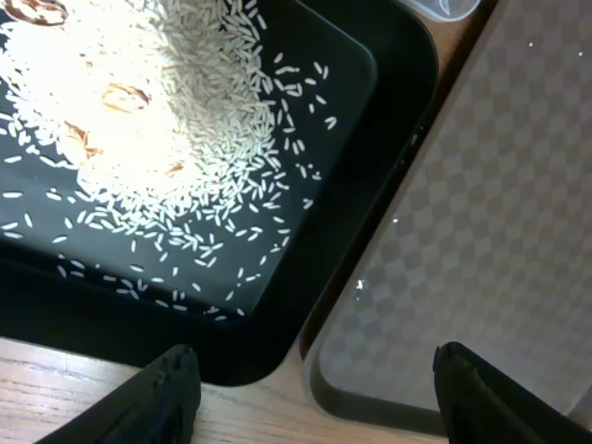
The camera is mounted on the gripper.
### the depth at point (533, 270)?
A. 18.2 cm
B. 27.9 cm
B

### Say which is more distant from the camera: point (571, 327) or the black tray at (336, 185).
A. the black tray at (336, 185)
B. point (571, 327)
B

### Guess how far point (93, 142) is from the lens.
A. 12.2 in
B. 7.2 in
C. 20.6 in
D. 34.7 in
B

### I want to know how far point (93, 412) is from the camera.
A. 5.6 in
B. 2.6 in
B

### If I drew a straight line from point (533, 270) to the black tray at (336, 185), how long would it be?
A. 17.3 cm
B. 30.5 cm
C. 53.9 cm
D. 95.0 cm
A

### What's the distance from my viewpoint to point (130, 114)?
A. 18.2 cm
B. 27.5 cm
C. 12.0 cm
A

